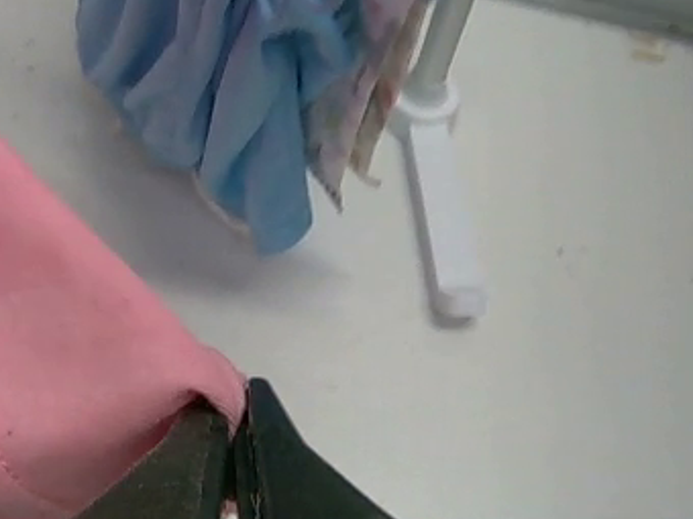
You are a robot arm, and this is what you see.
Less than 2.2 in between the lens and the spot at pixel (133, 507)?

No.

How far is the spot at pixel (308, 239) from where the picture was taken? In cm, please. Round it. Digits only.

57

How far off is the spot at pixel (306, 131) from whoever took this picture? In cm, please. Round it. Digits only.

45

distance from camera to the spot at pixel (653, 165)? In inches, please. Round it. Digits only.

26

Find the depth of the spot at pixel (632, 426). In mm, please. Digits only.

547

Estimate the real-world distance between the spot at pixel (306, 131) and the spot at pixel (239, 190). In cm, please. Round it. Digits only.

5

